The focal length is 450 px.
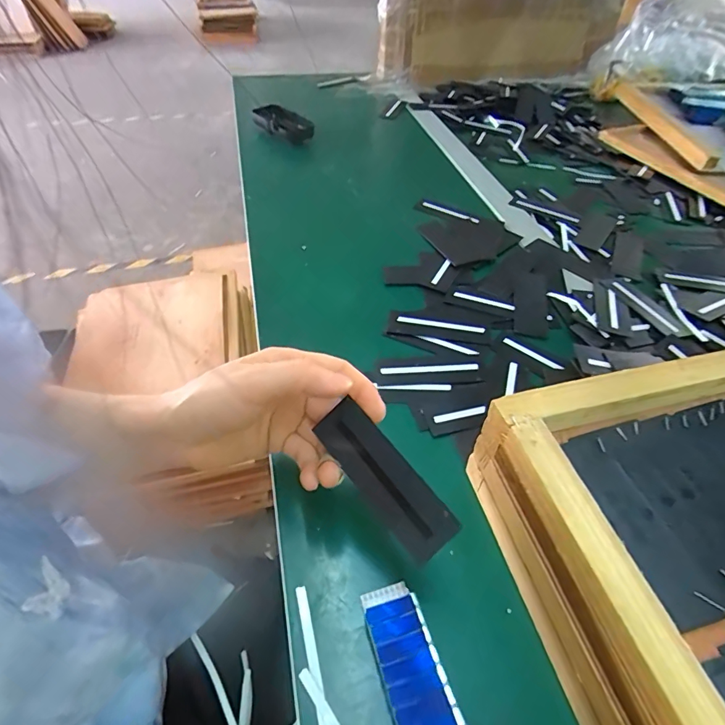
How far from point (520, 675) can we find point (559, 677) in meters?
0.019

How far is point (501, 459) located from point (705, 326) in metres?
0.296

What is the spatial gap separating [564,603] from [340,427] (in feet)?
0.462

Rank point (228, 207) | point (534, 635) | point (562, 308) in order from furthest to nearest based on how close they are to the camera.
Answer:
point (228, 207) → point (562, 308) → point (534, 635)

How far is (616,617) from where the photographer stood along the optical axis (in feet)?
0.580

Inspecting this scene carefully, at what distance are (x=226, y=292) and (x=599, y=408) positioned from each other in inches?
38.25

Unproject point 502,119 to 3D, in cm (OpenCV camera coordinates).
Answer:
(25.0, -43.4, 79.8)

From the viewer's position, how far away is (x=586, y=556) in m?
0.191

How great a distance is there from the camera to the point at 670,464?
9.17 inches

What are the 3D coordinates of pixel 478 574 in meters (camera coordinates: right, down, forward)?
(0.069, 0.126, 0.266)

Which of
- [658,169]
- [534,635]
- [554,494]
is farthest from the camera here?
[658,169]

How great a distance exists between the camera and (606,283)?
0.461 metres

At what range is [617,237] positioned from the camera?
554 mm

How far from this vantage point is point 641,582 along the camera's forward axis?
182mm

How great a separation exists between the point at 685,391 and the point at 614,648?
153 millimetres

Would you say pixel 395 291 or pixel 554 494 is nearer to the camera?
pixel 554 494

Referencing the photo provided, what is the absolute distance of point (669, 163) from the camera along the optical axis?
64.9cm

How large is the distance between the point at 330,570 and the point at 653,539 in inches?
6.70

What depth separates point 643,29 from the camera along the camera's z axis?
1.065m

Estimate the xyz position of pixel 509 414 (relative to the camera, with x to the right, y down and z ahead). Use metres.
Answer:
(0.079, 0.028, 0.240)

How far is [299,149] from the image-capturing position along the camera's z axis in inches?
28.58

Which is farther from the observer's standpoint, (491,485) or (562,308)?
(562,308)

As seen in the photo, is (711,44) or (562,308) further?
(711,44)
